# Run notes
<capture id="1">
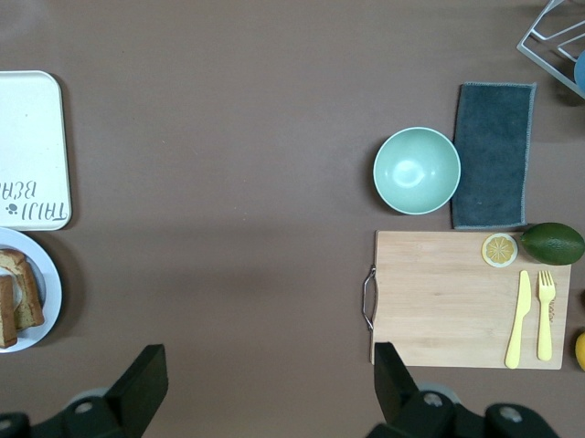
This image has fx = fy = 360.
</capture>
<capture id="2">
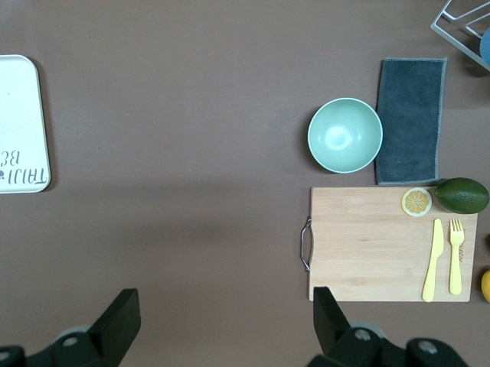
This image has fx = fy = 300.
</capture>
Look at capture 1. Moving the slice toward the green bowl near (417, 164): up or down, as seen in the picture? up
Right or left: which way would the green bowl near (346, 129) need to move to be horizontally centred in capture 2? left
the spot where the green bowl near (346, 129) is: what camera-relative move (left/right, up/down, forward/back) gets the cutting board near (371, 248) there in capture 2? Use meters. left by 0.061 m, up by 0.234 m, back by 0.029 m
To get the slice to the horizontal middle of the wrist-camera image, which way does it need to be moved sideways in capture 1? right
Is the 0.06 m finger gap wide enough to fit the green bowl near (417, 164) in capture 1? no
